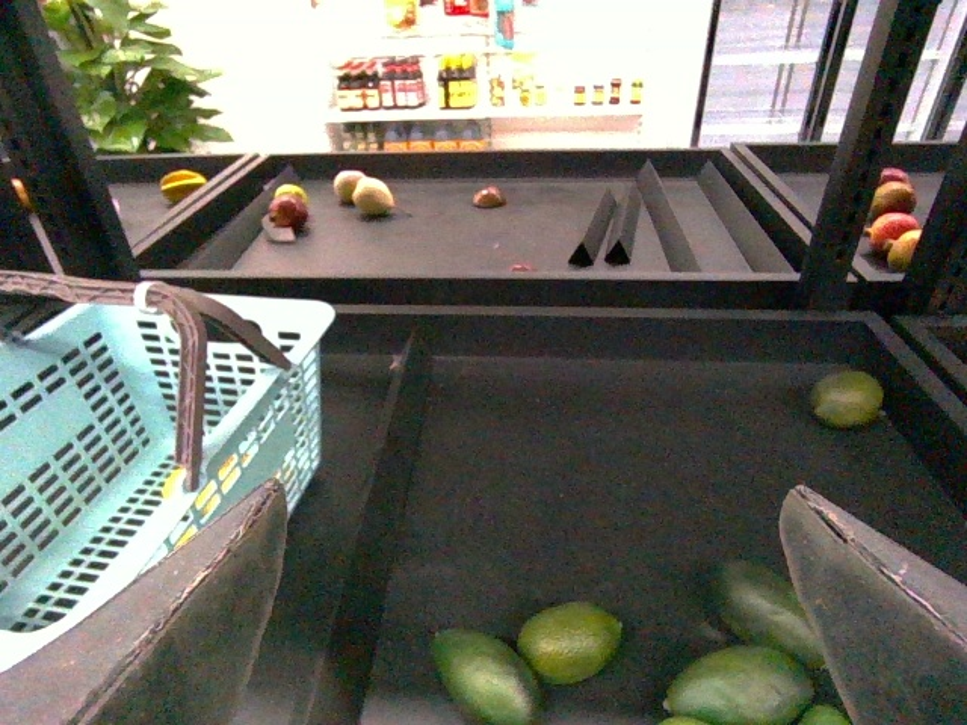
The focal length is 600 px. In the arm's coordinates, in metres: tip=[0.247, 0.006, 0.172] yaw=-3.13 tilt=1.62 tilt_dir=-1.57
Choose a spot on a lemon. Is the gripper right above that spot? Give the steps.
Lemon: pixel (568, 641)
Going straight down, the gripper lands: below the picture
Offset right in the picture ≈ 0.047 m
Offset up in the picture ≈ 0.235 m
Picture right, in the arm's axes = (cos(yaw), sin(yaw)) = (cos(-3.13), sin(-3.13)) = (-1.000, -0.012)
Picture up, in the arm's axes = (-sin(yaw), cos(yaw)) = (0.012, -1.000)
Move = offset right * picture right + offset up * picture up = 0.047 * (-1.000, -0.012) + 0.235 * (0.012, -1.000) = (-0.044, -0.236) m
Target = tip + move = (0.247, 0.006) + (-0.044, -0.236) = (0.203, -0.230) m
Length of the move = sqrt((-0.044)^2 + (-0.236)^2) = 0.240 m
Lined up (within 0.02 m)? 0.240 >= 0.02, so no
